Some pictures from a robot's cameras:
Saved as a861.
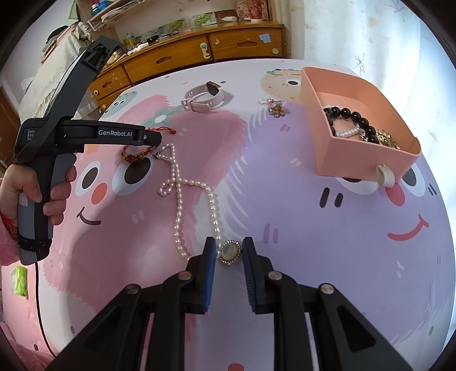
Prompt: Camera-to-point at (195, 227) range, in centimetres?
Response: About 14.8 cm.

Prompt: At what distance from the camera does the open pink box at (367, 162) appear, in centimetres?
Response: About 11.9 cm.

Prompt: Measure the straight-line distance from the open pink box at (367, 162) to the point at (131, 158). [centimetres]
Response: About 26.6 cm.

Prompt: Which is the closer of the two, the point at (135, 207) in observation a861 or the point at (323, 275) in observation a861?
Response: The point at (323, 275) in observation a861.

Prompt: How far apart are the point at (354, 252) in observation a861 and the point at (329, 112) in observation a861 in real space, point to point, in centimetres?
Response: About 16.7 cm.

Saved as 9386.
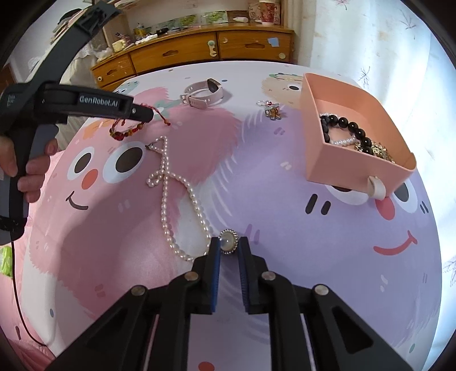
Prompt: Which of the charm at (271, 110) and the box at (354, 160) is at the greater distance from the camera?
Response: The charm.

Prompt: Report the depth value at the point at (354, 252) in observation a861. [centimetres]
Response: About 11.2 cm.

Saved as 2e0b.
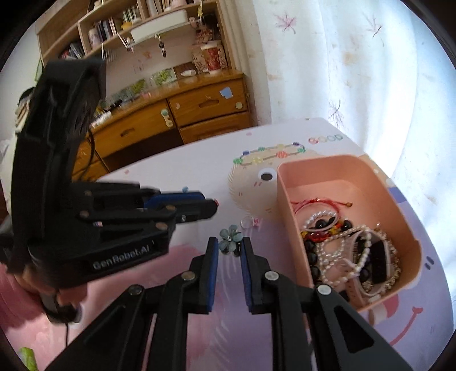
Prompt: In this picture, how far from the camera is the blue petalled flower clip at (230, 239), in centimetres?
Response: About 12.8 cm.

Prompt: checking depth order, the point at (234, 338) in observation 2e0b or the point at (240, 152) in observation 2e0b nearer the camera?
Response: The point at (234, 338) in observation 2e0b.

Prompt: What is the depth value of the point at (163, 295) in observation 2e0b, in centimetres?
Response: About 6.2 cm.

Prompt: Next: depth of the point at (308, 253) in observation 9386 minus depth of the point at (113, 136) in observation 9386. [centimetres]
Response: About -4.7 cm.

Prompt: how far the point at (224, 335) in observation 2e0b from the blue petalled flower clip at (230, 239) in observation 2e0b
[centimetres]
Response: About 9.9 cm.

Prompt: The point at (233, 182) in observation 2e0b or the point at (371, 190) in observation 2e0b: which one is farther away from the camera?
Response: The point at (233, 182) in observation 2e0b.

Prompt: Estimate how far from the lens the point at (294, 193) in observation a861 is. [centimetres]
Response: About 14.8 cm.

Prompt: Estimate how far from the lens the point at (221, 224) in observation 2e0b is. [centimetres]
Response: About 21.5 cm.

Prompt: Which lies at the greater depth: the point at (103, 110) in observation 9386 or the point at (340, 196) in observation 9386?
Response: The point at (340, 196) in observation 9386.

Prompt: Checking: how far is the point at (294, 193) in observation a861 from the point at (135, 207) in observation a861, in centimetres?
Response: About 16.1 cm.

